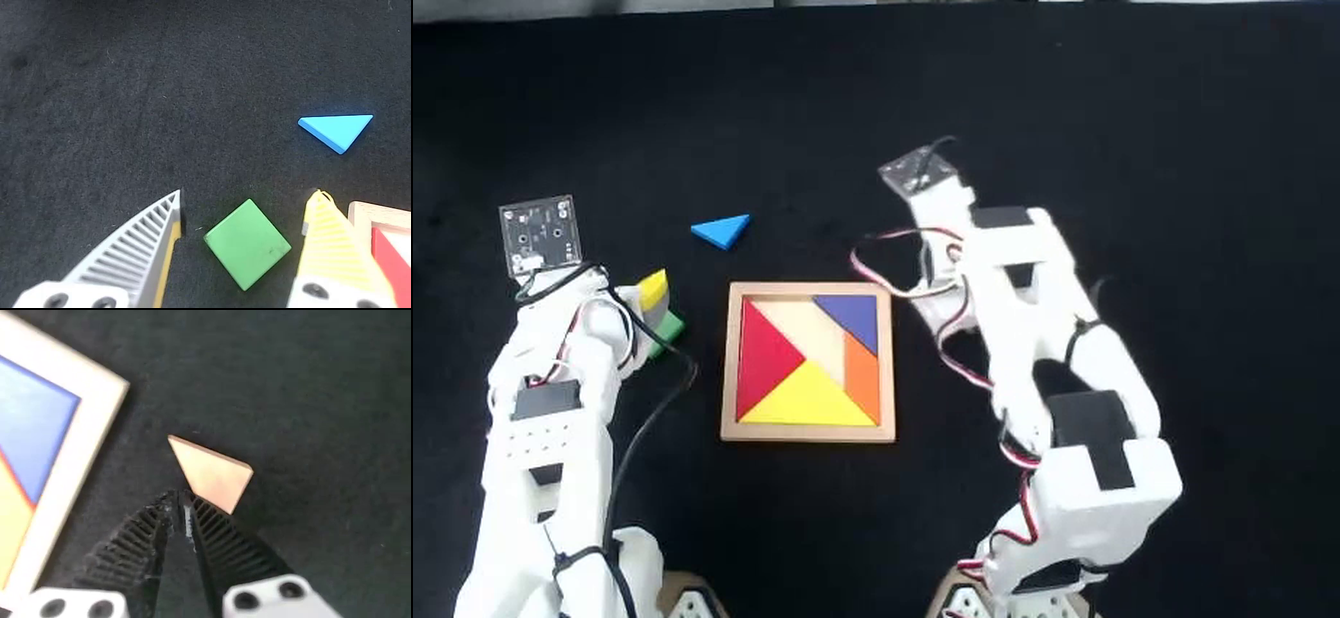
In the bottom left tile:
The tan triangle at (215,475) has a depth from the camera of 0.12 m.
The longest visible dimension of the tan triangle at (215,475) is 0.03 m.
